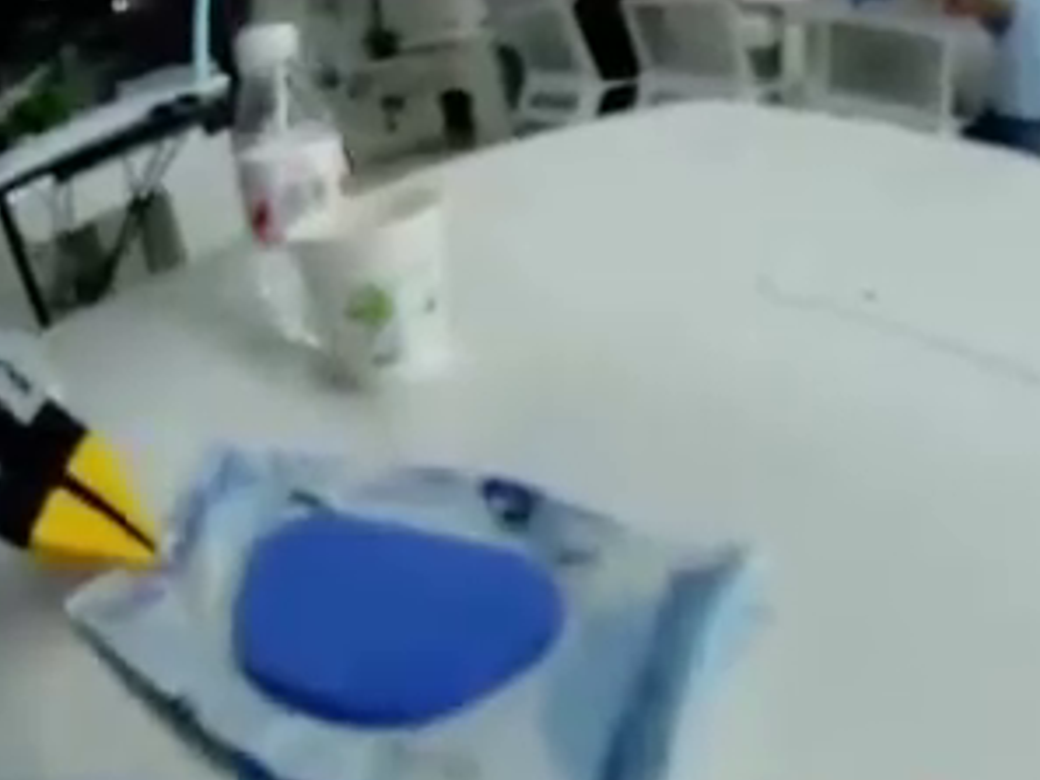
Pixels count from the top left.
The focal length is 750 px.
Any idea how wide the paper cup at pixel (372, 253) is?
Just about 2.4 inches.
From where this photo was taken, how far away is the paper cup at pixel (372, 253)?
I'd estimate 11.8 inches.
